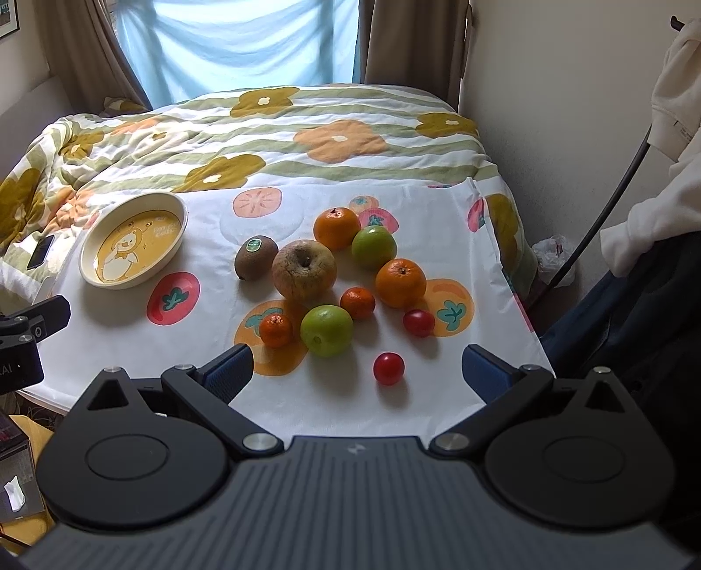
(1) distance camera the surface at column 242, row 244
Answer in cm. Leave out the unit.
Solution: 40.7
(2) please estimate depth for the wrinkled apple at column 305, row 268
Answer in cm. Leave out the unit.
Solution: 35.1
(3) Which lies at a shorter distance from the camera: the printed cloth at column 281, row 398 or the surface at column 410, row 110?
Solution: printed cloth at column 281, row 398
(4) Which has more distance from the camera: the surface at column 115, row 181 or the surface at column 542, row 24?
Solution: surface at column 115, row 181
